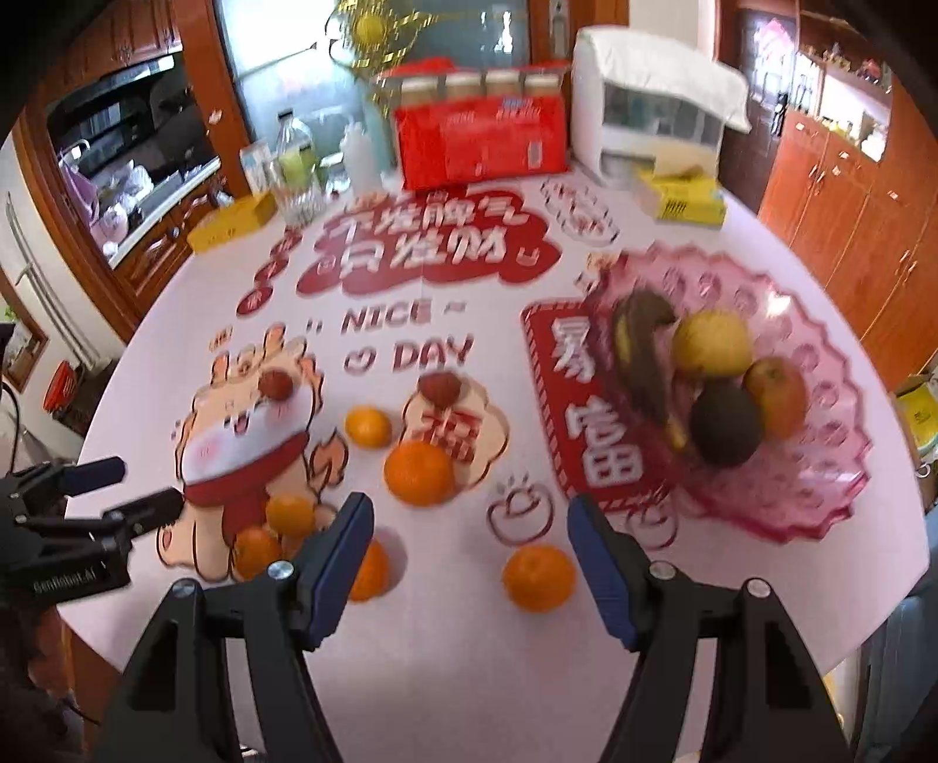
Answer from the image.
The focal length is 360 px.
How far is the stemless round orange mandarin @ (418, 470) from the red apple @ (773, 380)? I need it in cm.
=> 27.0
From this photo, how wide is the stemless round orange mandarin @ (418, 470)? I need it in cm.
=> 4.4
From the camera, how far is the stemless round orange mandarin @ (418, 470)? I need it in cm.
=> 21.1
